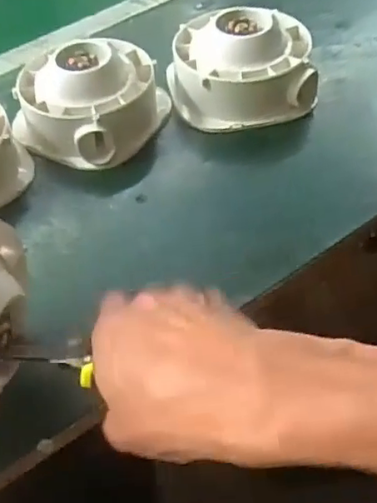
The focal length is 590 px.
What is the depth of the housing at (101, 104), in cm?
55.1
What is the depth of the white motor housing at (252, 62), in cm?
57.0
